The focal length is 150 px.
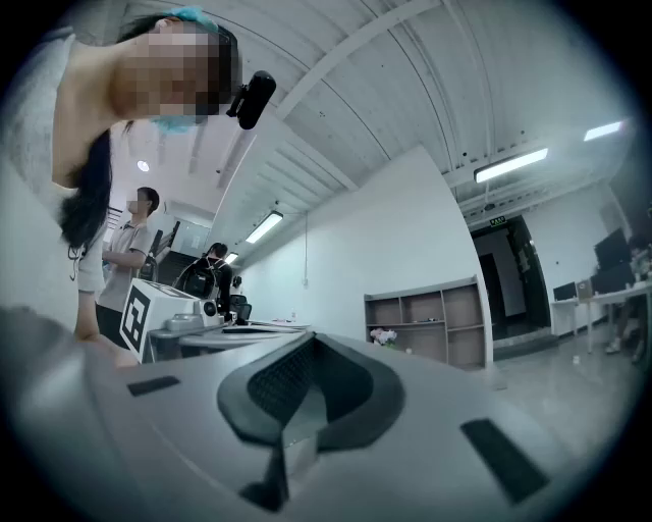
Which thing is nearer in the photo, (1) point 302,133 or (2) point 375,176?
(1) point 302,133

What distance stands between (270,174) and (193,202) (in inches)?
161.55

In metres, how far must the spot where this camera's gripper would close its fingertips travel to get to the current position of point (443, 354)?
1.292

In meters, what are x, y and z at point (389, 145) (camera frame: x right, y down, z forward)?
(0.728, -1.288, 1.432)

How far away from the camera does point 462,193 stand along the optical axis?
1956 mm

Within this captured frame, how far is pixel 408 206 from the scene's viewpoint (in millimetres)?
1339

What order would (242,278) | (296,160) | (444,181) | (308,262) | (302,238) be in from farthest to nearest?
(242,278) → (302,238) → (308,262) → (296,160) → (444,181)

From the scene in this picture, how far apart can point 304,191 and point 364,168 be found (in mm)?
893

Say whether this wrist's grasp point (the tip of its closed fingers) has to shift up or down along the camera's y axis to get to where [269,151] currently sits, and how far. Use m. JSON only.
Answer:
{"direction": "up", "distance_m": 1.137}

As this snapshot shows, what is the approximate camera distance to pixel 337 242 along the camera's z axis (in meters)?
1.881

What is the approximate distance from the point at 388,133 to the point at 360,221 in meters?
1.039

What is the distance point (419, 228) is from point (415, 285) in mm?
502

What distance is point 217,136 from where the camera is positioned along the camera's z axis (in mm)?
2174

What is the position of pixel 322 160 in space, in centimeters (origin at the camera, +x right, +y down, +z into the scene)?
(-3.0, -106.3, 149.3)

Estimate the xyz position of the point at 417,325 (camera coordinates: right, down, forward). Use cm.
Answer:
(70.6, 51.1, 102.6)

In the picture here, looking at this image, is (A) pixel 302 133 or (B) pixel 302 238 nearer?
(A) pixel 302 133

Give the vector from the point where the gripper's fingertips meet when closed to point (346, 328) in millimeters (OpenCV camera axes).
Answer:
(228, 660, 1381)

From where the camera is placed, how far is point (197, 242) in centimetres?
457.9

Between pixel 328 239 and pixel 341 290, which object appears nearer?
pixel 341 290

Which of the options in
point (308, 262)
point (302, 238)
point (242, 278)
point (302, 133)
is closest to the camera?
point (302, 133)

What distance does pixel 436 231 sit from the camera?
1.112 meters

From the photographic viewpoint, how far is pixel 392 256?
1347 millimetres

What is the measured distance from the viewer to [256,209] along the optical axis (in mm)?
2419

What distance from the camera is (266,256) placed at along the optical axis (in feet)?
10.770

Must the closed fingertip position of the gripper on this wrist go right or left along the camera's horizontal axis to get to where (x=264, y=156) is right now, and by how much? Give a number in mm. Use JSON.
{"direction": "left", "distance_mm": 622}

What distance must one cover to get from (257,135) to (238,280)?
100.42 inches

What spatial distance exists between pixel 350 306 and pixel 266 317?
186.9cm
